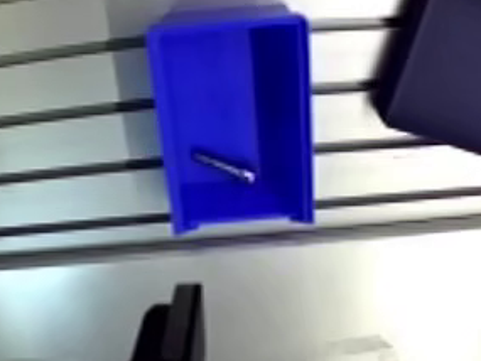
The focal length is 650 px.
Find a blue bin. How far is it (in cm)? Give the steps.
Pixel: (301, 118)
Edge pixels: (157, 125), (311, 112)
Span in the image = √((311 - 157)² + (125 - 112)²) = 155 px
Physical span ≈ 10.3 cm
Depth = focal length × physical span / span in the image = 650 × 10.3 / 155 = 43.2 cm
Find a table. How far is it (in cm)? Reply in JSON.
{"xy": [43, 102], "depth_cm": 48.5}
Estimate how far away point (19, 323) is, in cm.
57.2
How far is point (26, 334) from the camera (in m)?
0.578
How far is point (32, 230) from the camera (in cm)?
54.6
